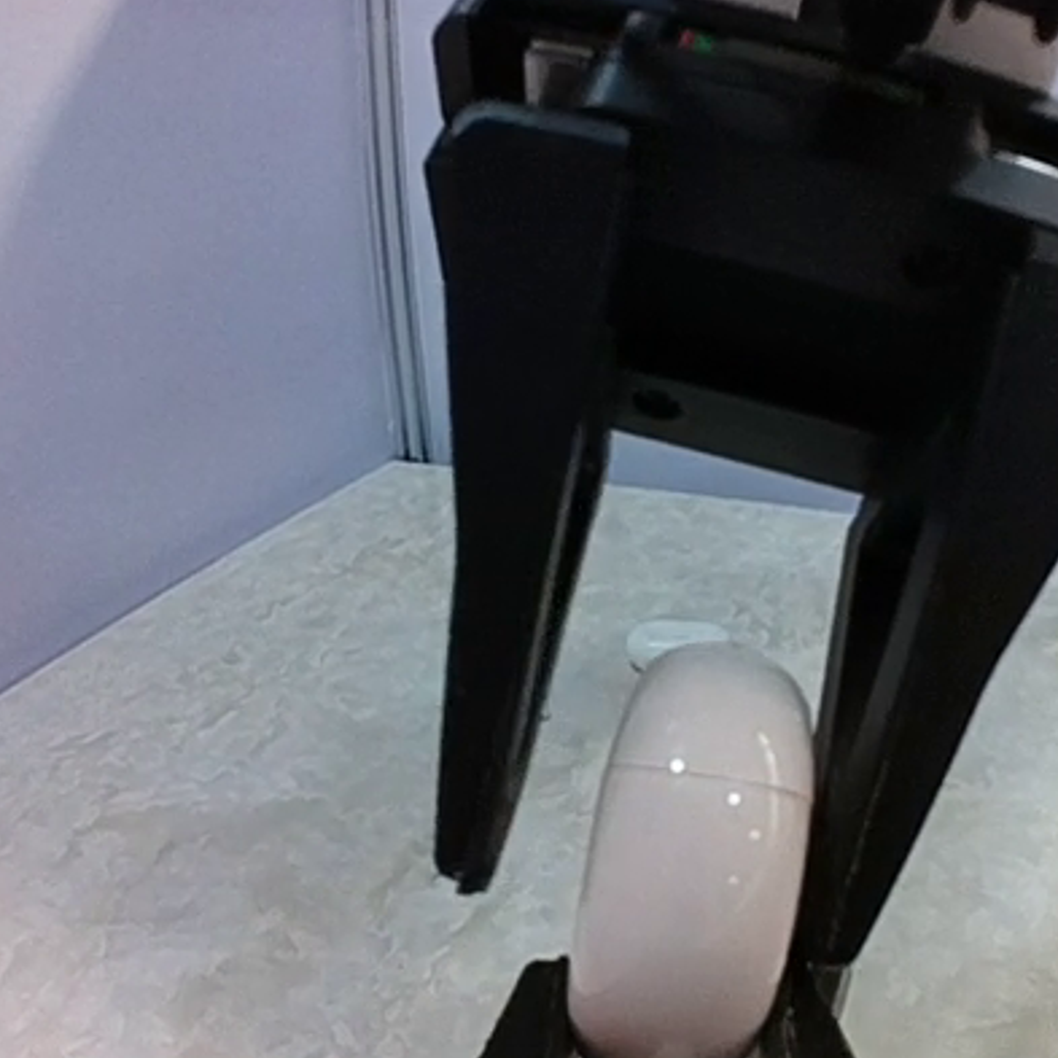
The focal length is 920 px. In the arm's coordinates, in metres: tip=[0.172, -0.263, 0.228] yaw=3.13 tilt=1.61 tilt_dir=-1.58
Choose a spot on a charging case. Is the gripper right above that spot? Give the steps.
Charging case: pixel (695, 835)
Going straight down, the gripper lands at: (664, 1000)
Gap right in the picture ≈ 0.003 m
Gap up in the picture ≈ -0.004 m
Picture right, in the arm's axes = (cos(yaw), sin(yaw)) = (cos(3.13), sin(3.13)) = (-1.000, 0.012)
Picture up, in the arm's axes = (-sin(yaw), cos(yaw)) = (-0.012, -1.000)
Move = gap right × picture right + gap up × picture up = 0.003 × (-1.000, 0.012) + (-0.004) × (-0.012, -1.000) = (-0.003, 0.004) m
New position = tip + move = (0.172, -0.263) + (-0.003, 0.004) = (0.169, -0.259) m
Distance to move = √((-0.003)² + 0.004²) = 0.005 m
Lined up (within 0.02 m)? 0.005 < 0.02, so yes
